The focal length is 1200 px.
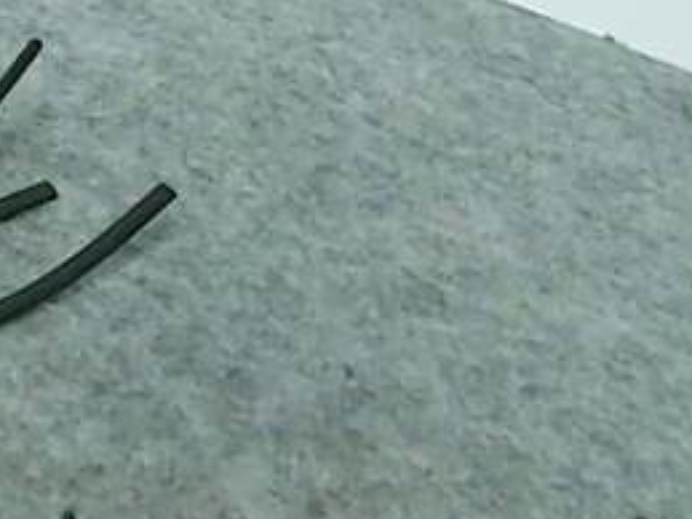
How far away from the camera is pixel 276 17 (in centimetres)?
31.7

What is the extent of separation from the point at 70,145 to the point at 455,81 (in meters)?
0.12

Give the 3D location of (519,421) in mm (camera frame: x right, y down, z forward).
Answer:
(36, 33, 253)

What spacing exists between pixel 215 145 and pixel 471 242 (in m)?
0.06

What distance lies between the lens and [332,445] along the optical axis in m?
0.23

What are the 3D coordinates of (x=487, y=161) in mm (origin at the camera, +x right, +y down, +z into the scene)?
(35, -24, 310)

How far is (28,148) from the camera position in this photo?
9.79 inches

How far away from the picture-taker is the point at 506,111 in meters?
0.33

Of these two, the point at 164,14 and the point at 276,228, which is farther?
the point at 164,14

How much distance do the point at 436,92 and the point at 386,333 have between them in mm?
91

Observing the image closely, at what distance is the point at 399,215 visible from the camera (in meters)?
0.28

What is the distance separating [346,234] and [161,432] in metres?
0.07

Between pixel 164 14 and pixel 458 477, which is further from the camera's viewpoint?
pixel 164 14

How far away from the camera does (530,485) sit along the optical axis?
24.2 cm

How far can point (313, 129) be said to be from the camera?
0.955ft

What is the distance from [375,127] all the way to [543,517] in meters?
0.11

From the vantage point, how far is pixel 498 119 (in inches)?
12.80

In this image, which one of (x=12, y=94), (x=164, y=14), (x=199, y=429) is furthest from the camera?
(x=164, y=14)

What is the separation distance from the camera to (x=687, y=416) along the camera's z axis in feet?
0.90

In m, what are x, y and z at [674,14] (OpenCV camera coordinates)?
(0.101, -0.076, 0.399)

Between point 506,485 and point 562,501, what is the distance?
1.2 centimetres

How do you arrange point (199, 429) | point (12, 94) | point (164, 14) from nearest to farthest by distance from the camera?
point (199, 429) → point (12, 94) → point (164, 14)

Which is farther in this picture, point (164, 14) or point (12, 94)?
point (164, 14)
